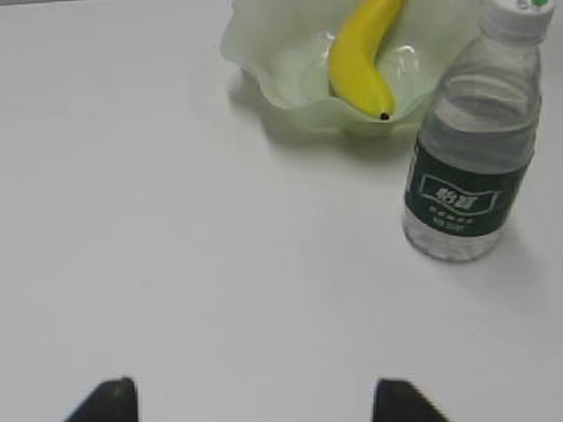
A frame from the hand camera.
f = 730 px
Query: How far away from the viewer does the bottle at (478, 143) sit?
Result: The bottle at (478, 143) sits about 40.4 cm away.
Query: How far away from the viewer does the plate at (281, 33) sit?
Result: The plate at (281, 33) sits about 61.8 cm away.
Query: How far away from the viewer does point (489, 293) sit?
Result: Point (489, 293) sits about 45.6 cm away.
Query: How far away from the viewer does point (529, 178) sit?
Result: Point (529, 178) sits about 53.2 cm away.
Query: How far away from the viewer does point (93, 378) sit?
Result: Point (93, 378) sits about 40.1 cm away.
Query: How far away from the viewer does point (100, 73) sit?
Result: Point (100, 73) sits about 60.7 cm away.
